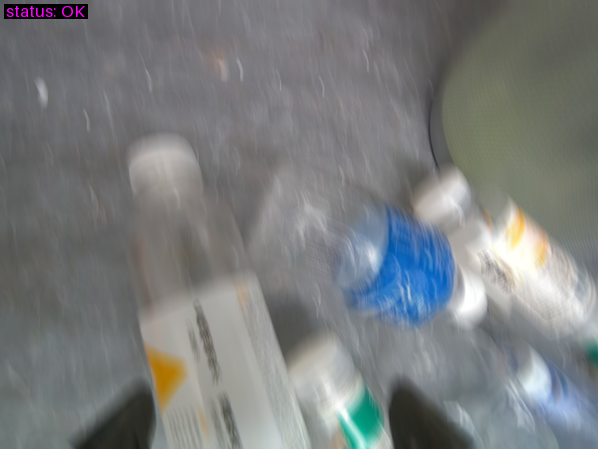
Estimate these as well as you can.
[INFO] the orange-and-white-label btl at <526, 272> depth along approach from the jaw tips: 10.3 centimeters.
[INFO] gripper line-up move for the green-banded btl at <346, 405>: 4.1 centimeters to the right, then 5.9 centimeters down.
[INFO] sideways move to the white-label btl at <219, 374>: 2.3 centimeters to the left.
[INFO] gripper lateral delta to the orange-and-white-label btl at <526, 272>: 17.7 centimeters to the right.
